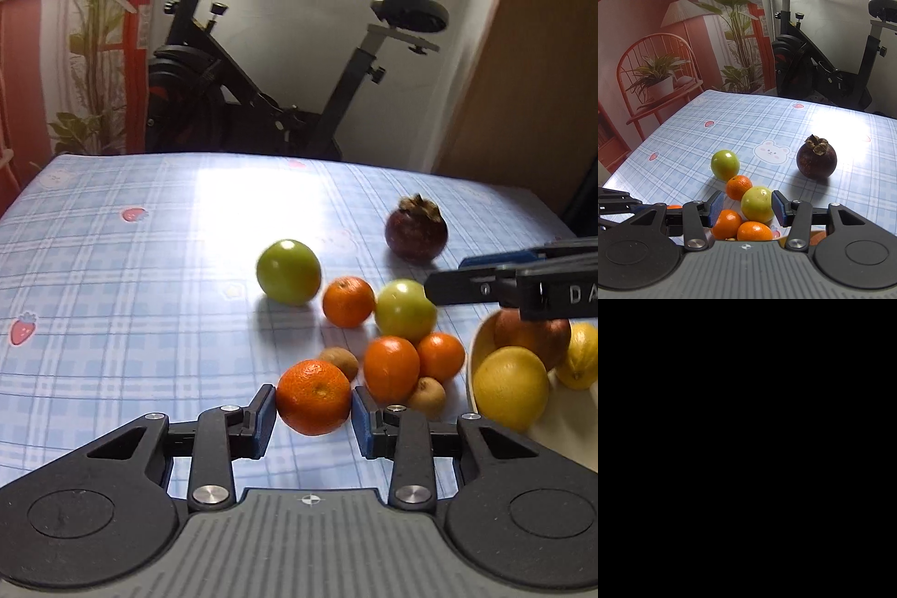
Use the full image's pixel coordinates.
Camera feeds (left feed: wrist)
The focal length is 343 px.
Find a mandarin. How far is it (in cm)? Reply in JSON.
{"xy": [314, 397], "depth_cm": 14.0}
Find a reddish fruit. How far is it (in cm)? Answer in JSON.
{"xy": [534, 338], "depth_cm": 21.5}
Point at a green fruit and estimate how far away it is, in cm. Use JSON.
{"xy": [405, 310], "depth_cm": 22.8}
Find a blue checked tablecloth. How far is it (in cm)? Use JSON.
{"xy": [112, 299], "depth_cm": 22.8}
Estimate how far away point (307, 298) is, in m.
0.244
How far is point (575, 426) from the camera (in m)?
0.219
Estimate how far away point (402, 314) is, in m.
0.228
